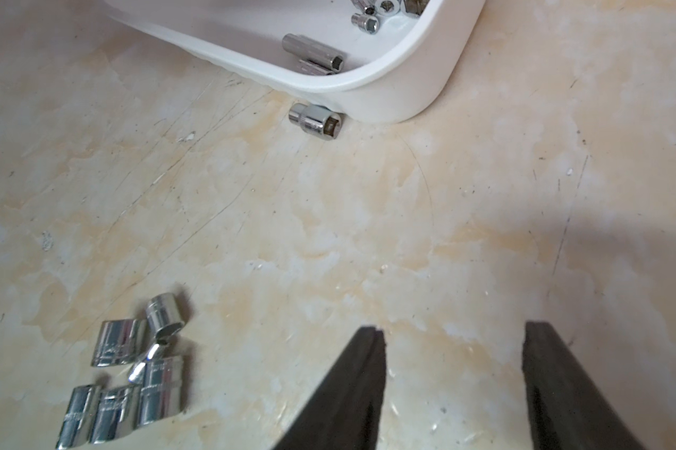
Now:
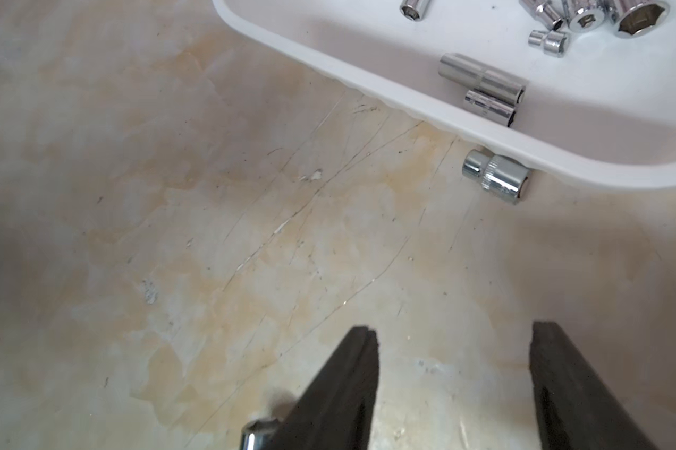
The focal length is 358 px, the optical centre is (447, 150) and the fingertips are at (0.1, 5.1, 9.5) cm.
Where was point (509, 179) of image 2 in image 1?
[316, 120]
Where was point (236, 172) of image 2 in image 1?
[128, 140]
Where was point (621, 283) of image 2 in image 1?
[393, 189]
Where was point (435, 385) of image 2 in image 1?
[259, 277]
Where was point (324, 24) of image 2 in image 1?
[207, 20]
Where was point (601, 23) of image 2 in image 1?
[398, 8]
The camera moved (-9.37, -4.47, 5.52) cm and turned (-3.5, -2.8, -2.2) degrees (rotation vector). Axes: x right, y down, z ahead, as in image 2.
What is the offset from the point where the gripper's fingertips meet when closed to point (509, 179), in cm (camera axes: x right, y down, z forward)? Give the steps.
Match in image 1: (316, 120)
Lens distortion: small
Without the rotation = (316, 120) rotated by (3.5, 2.8, 2.2) degrees = (336, 94)
Shift in x = 336 - 509 = -173 px
Pixels from centre = 336 - 447 = -111 px
Depth = (focal length * move right - pixels from centre * move ahead) / shift = (358 * (-9.37) - (-111) * 5.52) / (-173) = (-3354.46 - (-612.72)) / (-173) = -2741.74 / (-173) = 15.8 cm
Right of the camera = (x - centre x) * depth / focal length = (509 - 447) * 15.8 / 358 = 2.7 cm
Down from the camera = (y - centre y) * depth / focal length = (179 - 150) * 15.8 / 358 = 1.3 cm
Offset = (right, down, depth) - fingertips = (2.7, 1.3, 15.8) - (0.1, 5.1, 9.5) = (2.6, -3.8, 6.3) cm
If I closed now, would that point be between the fingertips? no
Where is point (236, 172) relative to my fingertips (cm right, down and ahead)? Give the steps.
Match in image 1: (128, 140)
Lens distortion: small
Without the rotation = (128, 140) rotated by (3.5, 2.8, 2.2) degrees = (158, 107)
Shift in x = 158 - 236 = -78 px
Pixels from centre = 158 - 447 = -289 px
Depth = (focal length * move right - pixels from centre * move ahead) / shift = (358 * (-9.37) - (-289) * 5.52) / (-78) = (-3354.46 - (-1595.28)) / (-78) = -1759.18 / (-78) = 22.6 cm
Right of the camera = (x - centre x) * depth / focal length = (236 - 447) * 22.6 / 358 = -13.3 cm
Down from the camera = (y - centre y) * depth / focal length = (172 - 150) * 22.6 / 358 = 1.4 cm
Offset = (right, down, depth) - fingertips = (-13.3, 1.4, 22.6) - (0.1, 5.1, 9.5) = (-13.4, -3.7, 13.1) cm
If I closed now, would that point be between the fingertips? no
